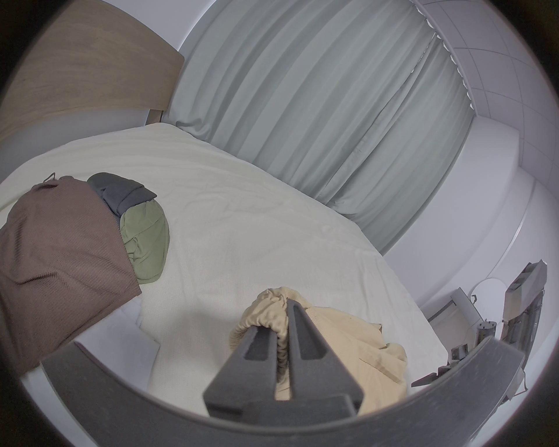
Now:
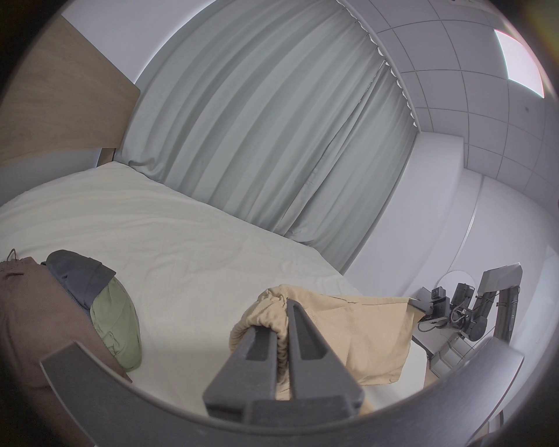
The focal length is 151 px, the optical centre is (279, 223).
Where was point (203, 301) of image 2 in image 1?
[239, 236]
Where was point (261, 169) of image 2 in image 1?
[307, 132]
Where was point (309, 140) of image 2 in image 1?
[358, 105]
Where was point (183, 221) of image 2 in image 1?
[228, 172]
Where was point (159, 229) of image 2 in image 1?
[204, 174]
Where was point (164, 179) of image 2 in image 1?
[210, 139]
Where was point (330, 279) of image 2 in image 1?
[368, 253]
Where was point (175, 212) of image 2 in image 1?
[220, 165]
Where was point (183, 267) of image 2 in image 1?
[223, 205]
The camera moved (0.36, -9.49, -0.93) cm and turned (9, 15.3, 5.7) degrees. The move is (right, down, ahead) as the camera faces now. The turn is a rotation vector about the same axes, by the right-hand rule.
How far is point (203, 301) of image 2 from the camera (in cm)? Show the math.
Match in image 1: (239, 236)
Lens distortion: too large to triangulate
Depth by eye ≈ 32.7 cm
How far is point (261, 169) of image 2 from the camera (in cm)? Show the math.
Match in image 1: (307, 132)
Lens distortion: too large to triangulate
Depth by eye ≈ 112.5 cm
